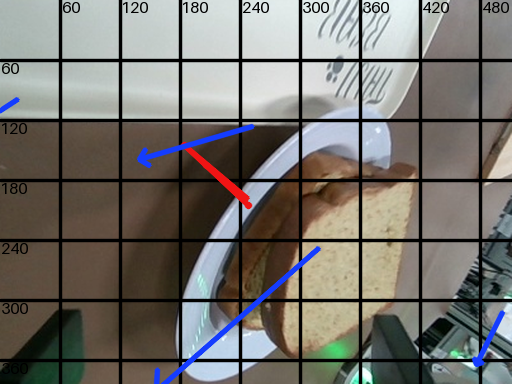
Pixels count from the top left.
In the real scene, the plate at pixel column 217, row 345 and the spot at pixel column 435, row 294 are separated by 93.2 cm, point to point.
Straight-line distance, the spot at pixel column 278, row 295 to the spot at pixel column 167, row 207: 8.2 cm.
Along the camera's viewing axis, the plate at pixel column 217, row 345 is 34.3 cm out.
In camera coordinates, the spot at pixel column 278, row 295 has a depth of 29.0 cm.
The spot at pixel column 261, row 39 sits 25.7 cm from the camera.
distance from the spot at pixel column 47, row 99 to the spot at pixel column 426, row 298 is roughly 103.7 cm
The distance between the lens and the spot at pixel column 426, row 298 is 108.0 cm.
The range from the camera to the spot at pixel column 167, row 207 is 27.5 cm.
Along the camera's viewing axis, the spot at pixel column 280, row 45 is 27.2 cm out.
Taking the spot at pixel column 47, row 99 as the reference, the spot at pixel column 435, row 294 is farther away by 97.0 cm.
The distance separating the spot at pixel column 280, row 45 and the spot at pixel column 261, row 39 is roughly 1.8 cm.
